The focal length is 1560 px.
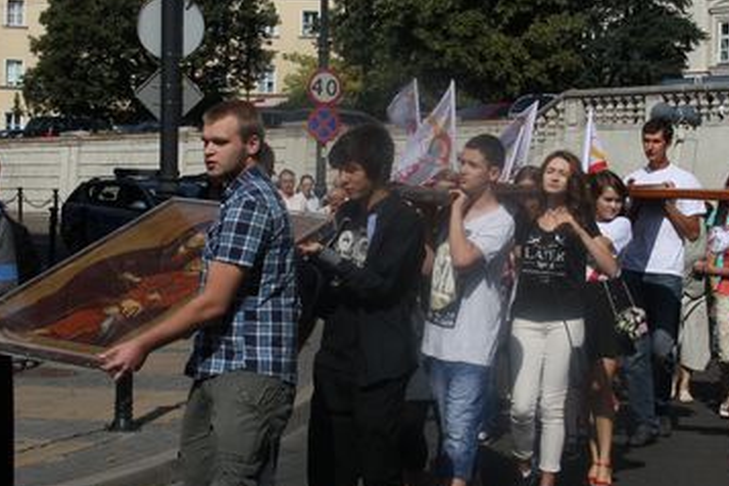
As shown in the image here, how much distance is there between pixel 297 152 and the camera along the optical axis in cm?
4805

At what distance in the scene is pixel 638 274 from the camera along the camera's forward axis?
10.3m

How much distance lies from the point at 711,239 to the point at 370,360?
19.7ft

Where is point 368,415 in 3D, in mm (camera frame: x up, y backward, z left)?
(-676, -6115, -16)

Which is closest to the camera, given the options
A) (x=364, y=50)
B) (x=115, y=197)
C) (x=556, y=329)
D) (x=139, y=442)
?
(x=556, y=329)

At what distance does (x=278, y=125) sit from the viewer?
169ft

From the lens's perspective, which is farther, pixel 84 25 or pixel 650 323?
pixel 84 25

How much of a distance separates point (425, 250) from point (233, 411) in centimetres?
183

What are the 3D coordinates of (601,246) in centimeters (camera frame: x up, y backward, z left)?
(-2, -814, -124)

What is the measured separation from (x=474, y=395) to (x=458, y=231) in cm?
79

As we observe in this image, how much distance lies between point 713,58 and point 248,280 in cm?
7548

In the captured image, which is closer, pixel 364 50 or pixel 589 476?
pixel 589 476

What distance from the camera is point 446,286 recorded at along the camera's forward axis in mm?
7356

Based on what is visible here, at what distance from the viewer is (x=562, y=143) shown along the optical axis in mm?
40298

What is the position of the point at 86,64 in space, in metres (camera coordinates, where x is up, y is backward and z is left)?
(7.98, -70.50, 12.41)

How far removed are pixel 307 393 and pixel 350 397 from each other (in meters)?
6.15

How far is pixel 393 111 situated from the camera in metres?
11.3

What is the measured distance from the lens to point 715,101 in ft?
120

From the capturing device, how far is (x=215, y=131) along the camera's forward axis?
549cm

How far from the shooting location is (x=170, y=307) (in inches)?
222

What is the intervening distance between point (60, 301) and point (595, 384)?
3.89 meters

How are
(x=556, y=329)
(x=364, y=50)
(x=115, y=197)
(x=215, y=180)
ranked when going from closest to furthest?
(x=215, y=180) → (x=556, y=329) → (x=115, y=197) → (x=364, y=50)
